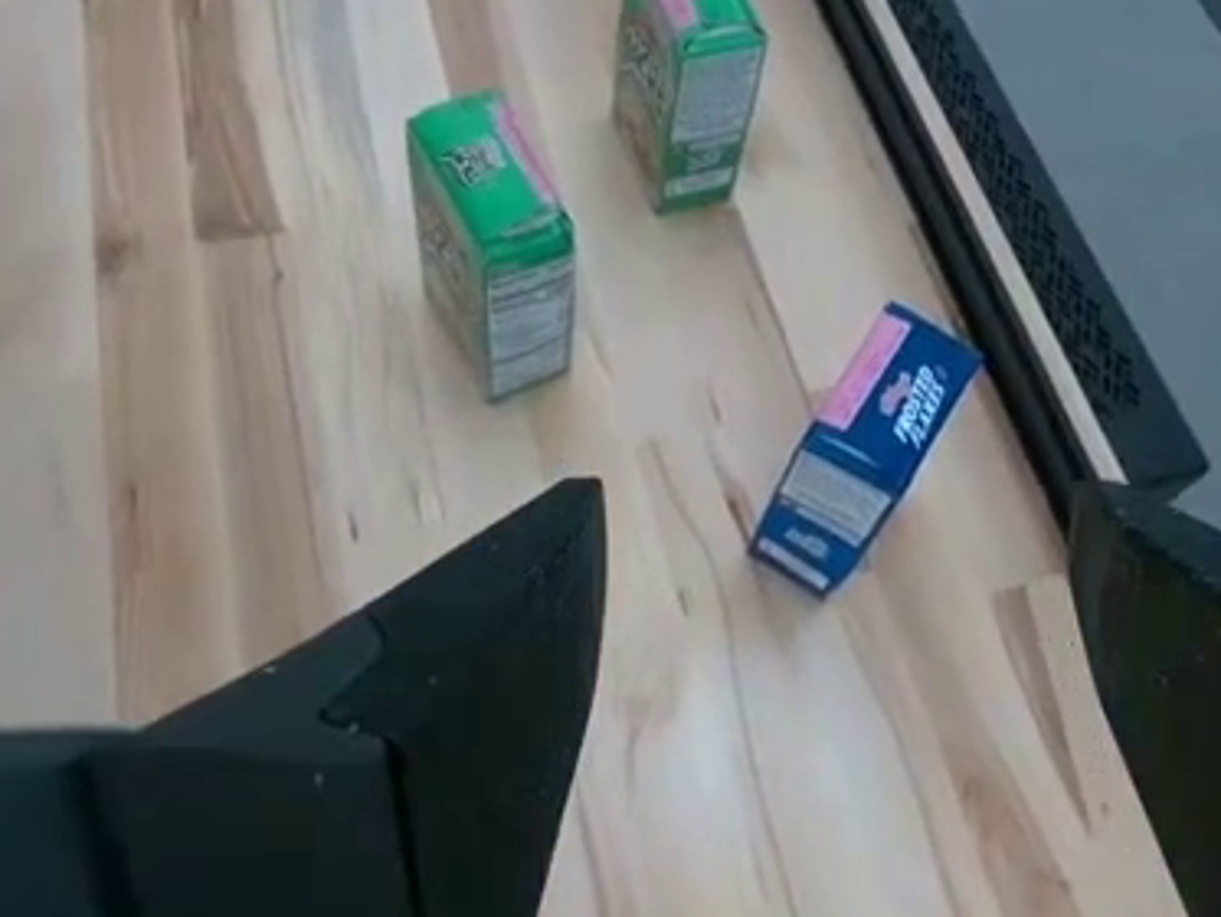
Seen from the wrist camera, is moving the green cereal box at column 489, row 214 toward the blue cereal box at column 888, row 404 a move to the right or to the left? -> Right.
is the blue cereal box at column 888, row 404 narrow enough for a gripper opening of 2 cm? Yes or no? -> No.
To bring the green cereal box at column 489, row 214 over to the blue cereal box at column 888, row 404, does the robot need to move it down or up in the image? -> Down.
